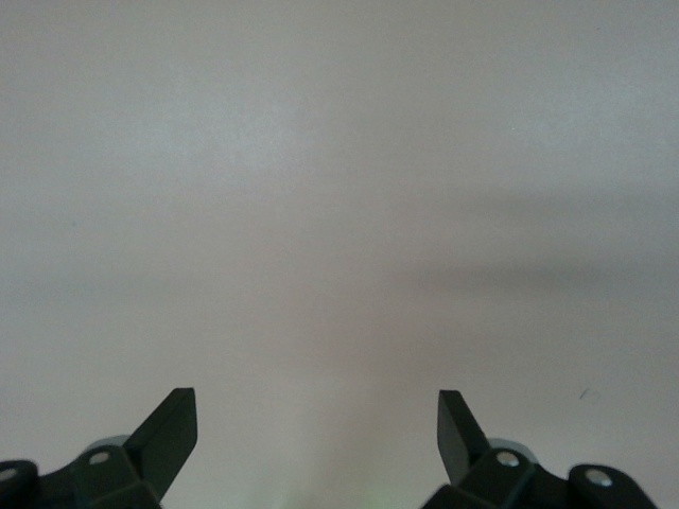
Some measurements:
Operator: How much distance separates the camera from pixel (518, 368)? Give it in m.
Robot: Its depth is about 0.592 meters.
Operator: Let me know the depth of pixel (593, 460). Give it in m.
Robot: I'd estimate 0.656 meters.
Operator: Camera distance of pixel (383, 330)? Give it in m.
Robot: Estimated at 0.590 meters.
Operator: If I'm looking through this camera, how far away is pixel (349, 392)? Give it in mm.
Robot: 615 millimeters from the camera.
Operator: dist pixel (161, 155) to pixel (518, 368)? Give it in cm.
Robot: Approximately 58.0 centimeters.
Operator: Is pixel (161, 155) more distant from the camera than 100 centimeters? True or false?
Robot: False.
